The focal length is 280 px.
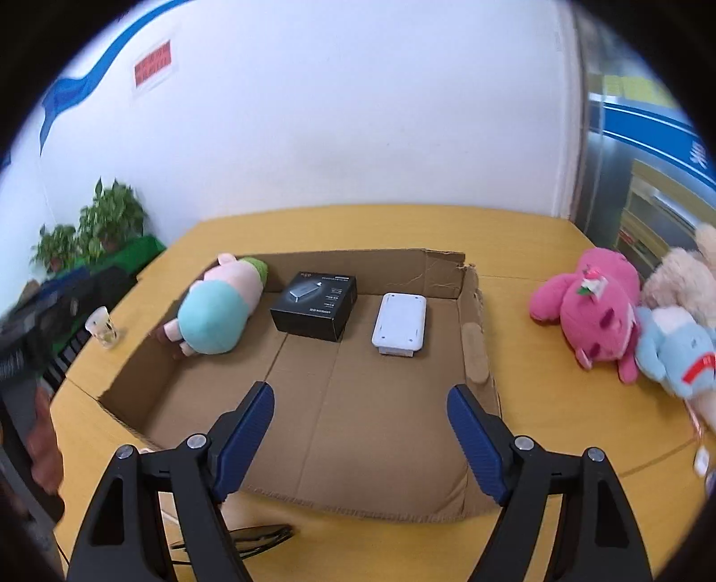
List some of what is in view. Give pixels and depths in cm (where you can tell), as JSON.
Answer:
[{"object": "shallow cardboard box", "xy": [367, 412], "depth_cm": 28.9}, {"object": "cup", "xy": [104, 329]}, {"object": "pink plush", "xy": [591, 305], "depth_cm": 26.2}, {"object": "blue plush", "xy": [671, 349]}, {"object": "pink-and-teal plush pig", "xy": [217, 309], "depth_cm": 33.1}, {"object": "black charger box", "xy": [316, 305], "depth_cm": 36.8}]

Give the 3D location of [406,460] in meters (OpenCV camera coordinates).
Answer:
(0.046, 0.148, 0.241)

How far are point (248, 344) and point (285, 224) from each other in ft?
1.56

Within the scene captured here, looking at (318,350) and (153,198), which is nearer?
(318,350)

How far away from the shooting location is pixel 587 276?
268 mm

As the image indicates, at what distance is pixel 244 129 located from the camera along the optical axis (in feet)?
2.25

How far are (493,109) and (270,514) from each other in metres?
0.96

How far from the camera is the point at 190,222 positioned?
94.1 centimetres

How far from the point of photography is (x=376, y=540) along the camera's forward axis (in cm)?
18.4

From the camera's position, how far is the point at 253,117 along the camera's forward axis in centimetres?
66.0

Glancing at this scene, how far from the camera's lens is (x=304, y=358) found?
0.36m

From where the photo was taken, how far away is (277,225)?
2.474 feet

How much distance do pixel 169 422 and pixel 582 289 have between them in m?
0.56

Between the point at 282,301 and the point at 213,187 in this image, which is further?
the point at 213,187

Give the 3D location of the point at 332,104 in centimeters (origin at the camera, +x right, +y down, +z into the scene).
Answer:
(-7.9, -58.7, 62.4)

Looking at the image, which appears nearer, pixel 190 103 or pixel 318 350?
pixel 318 350

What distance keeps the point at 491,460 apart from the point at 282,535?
0.23 metres

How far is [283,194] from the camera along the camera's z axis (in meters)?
0.83
